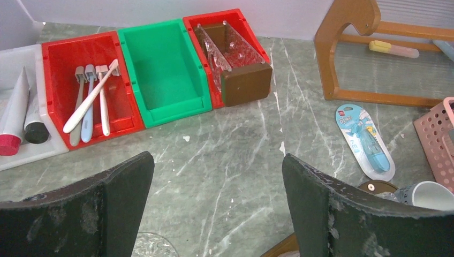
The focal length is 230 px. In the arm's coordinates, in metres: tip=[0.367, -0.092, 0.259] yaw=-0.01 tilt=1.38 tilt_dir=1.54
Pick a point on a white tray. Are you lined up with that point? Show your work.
White tray: pixel (27, 150)
Going straight down, the gripper lands at: (204, 213)
Gap right in the image ≈ -0.268 m
Gap up in the image ≈ 0.073 m
Image right, in the arm's axes = (cos(yaw), sin(yaw)) = (cos(-0.01), sin(-0.01)) = (1.000, -0.010)
Image up, in the arm's axes = (-sin(yaw), cos(yaw)) = (0.010, 1.000)
Move = gap right * image right + gap up * image up = -0.268 * (1.000, -0.010) + 0.073 * (0.010, 1.000) = (-0.267, 0.076) m
Target = tip + move = (0.367, -0.092) + (-0.267, 0.076) = (0.100, -0.016) m
Distance to move = sqrt((-0.267)^2 + 0.076^2) = 0.278 m
Lined up (within 0.02 m)? 0.278 >= 0.02, so no
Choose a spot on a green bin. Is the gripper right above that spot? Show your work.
Green bin: pixel (161, 70)
Going straight down, the gripper lands at: (204, 213)
Gap right in the image ≈ -0.106 m
Gap up in the image ≈ 0.275 m
Image right, in the arm's axes = (cos(yaw), sin(yaw)) = (cos(-0.01), sin(-0.01)) = (1.000, -0.010)
Image up, in the arm's axes = (-sin(yaw), cos(yaw)) = (0.010, 1.000)
Move = gap right * image right + gap up * image up = -0.106 * (1.000, -0.010) + 0.275 * (0.010, 1.000) = (-0.103, 0.276) m
Target = tip + move = (0.367, -0.092) + (-0.103, 0.276) = (0.264, 0.184) m
Distance to move = sqrt((-0.103)^2 + 0.276^2) = 0.295 m
Lined up (within 0.02 m)? 0.295 >= 0.02, so no
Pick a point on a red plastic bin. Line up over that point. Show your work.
Red plastic bin: pixel (54, 59)
Going straight down, the gripper lands at: (204, 213)
Gap right in the image ≈ -0.268 m
Gap up in the image ≈ 0.225 m
Image right, in the arm's axes = (cos(yaw), sin(yaw)) = (cos(-0.01), sin(-0.01)) = (1.000, -0.010)
Image up, in the arm's axes = (-sin(yaw), cos(yaw)) = (0.010, 1.000)
Move = gap right * image right + gap up * image up = -0.268 * (1.000, -0.010) + 0.225 * (0.010, 1.000) = (-0.266, 0.228) m
Target = tip + move = (0.367, -0.092) + (-0.266, 0.228) = (0.101, 0.136) m
Distance to move = sqrt((-0.266)^2 + 0.228^2) = 0.350 m
Already lined up (within 0.02 m)? 0.350 >= 0.02, so no
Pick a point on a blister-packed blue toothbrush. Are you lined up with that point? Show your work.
Blister-packed blue toothbrush: pixel (364, 139)
Going straight down, the gripper lands at: (204, 213)
Gap right in the image ≈ 0.297 m
Gap up in the image ≈ 0.142 m
Image right, in the arm's axes = (cos(yaw), sin(yaw)) = (cos(-0.01), sin(-0.01)) = (1.000, -0.010)
Image up, in the arm's axes = (-sin(yaw), cos(yaw)) = (0.010, 1.000)
Move = gap right * image right + gap up * image up = 0.297 * (1.000, -0.010) + 0.142 * (0.010, 1.000) = (0.298, 0.139) m
Target = tip + move = (0.367, -0.092) + (0.298, 0.139) = (0.665, 0.047) m
Distance to move = sqrt(0.298^2 + 0.139^2) = 0.329 m
Lined up (within 0.02 m)? 0.329 >= 0.02, so no
